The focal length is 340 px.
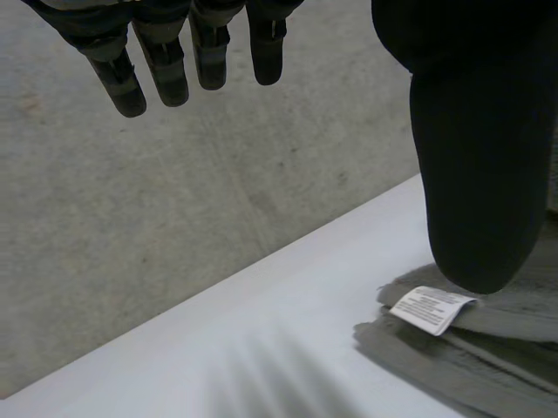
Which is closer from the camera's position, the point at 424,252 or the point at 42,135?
the point at 424,252

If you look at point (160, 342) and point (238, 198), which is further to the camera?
point (238, 198)

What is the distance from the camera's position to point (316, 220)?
2.333ft

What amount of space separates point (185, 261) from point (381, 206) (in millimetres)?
391

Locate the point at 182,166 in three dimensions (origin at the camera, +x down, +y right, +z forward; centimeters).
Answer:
(-8.2, -17.6, 62.0)

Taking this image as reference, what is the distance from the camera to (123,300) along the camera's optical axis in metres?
0.596

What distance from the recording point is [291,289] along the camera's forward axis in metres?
0.479

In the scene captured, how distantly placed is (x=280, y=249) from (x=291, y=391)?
0.394m

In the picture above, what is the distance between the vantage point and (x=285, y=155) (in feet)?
2.244

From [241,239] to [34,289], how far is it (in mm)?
350

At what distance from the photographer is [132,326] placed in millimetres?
601

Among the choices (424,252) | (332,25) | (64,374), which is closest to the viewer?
(424,252)

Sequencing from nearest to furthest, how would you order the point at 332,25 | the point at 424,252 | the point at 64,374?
the point at 424,252
the point at 64,374
the point at 332,25

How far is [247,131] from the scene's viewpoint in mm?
656

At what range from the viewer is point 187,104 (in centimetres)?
61.8

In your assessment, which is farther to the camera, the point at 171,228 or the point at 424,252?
the point at 171,228

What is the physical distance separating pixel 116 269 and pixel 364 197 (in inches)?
20.06

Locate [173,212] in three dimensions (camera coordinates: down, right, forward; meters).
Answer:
(0.002, -0.191, 0.618)

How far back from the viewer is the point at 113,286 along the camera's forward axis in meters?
0.590

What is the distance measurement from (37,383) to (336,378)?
0.528 m

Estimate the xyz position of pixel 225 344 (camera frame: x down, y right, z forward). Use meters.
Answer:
(0.160, -0.066, 0.411)

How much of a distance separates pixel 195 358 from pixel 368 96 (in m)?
0.616

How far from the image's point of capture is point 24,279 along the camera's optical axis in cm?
54.7
